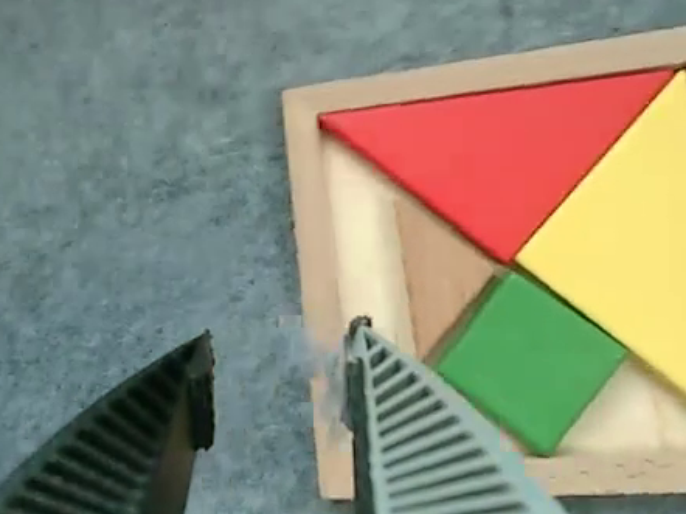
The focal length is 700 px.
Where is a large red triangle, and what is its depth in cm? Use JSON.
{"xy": [494, 160], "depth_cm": 19.1}
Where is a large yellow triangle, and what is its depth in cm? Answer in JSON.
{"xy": [626, 249], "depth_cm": 18.1}
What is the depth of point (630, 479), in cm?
17.4
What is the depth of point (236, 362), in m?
0.211
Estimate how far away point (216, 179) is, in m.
0.220
